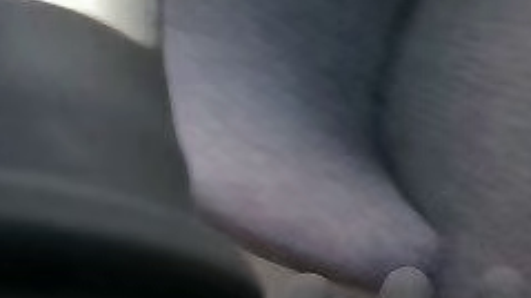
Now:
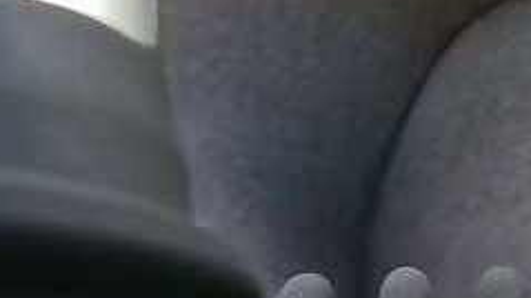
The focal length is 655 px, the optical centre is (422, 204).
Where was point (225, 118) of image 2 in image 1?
out of view
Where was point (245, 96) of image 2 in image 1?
out of view
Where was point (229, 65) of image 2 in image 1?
out of view
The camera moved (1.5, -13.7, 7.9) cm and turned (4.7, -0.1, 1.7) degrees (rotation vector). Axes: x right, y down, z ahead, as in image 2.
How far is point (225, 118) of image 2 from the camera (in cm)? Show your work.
Match in image 1: out of view, so can't triangulate
Depth ≈ 83.8 cm
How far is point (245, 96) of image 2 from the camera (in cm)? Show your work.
Match in image 1: out of view, so can't triangulate
Depth ≈ 84.1 cm
